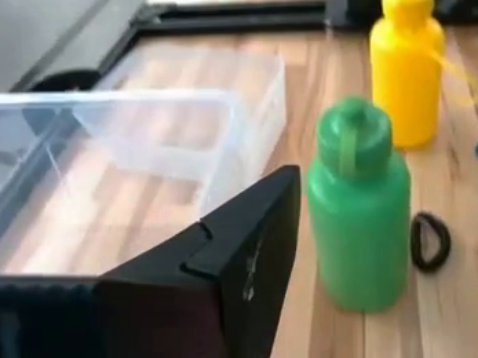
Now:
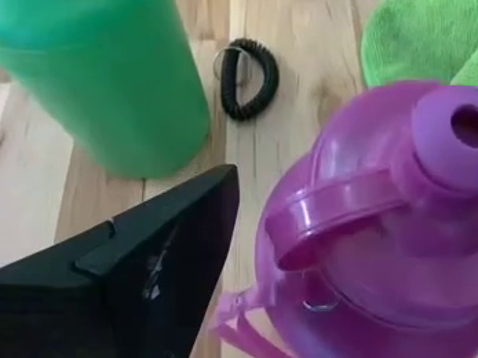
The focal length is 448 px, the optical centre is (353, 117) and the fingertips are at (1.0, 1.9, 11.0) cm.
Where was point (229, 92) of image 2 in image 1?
[416, 251]
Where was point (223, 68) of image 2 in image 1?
[411, 233]
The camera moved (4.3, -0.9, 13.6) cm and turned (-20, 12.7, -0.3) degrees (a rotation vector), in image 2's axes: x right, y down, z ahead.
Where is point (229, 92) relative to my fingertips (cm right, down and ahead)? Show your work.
Match in image 1: (416, 251)
Lens distortion: small
Without the rotation = (416, 251) rotated by (20, -12.7, 0.3) degrees = (314, 90)
Parallax in x = 314 − 229 = 85 px
Pixels from centre = 314 − 353 = -39 px
Depth = (focal length × move right − pixels from centre × move ahead) ÷ parallax = (448 × 4.3 − (-39) × 13.6) ÷ 85 = (1926.4 − (-530.4)) ÷ 85 = 2456.8 ÷ 85 = 28.9 cm
Right of the camera = (x − centre x) × depth ÷ focal length = (229 − 353) × 28.9 ÷ 448 = -8.0 cm
Down from the camera = (y − centre y) × depth ÷ focal length = (92 − 117) × 28.9 ÷ 448 = -1.6 cm
Offset = (right, down, depth) − fingertips = (-8.0, -1.6, 28.9) − (1.0, 1.9, 11.0) = (-9.0, -3.5, 17.9) cm
Would the fingertips close on that exact spot? no
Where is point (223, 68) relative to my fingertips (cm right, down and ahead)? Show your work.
Match in image 1: (411, 233)
Lens distortion: small
Without the rotation = (411, 233) rotated by (20, -12.7, 0.3) degrees = (310, 73)
Parallax in x = 310 − 223 = 87 px
Pixels from centre = 310 − 353 = -43 px
Depth = (focal length × move right − pixels from centre × move ahead) ÷ parallax = (448 × 4.3 − (-43) × 13.6) ÷ 87 = (1926.4 − (-584.8)) ÷ 87 = 2511.2 ÷ 87 = 28.9 cm
Right of the camera = (x − centre x) × depth ÷ focal length = (223 − 353) × 28.9 ÷ 448 = -8.4 cm
Down from the camera = (y − centre y) × depth ÷ focal length = (68 − 117) × 28.9 ÷ 448 = -3.2 cm
Offset = (right, down, depth) − fingertips = (-8.4, -3.2, 28.9) − (1.0, 1.9, 11.0) = (-9.4, -5.1, 17.9) cm
Would the fingertips close on that exact spot? no
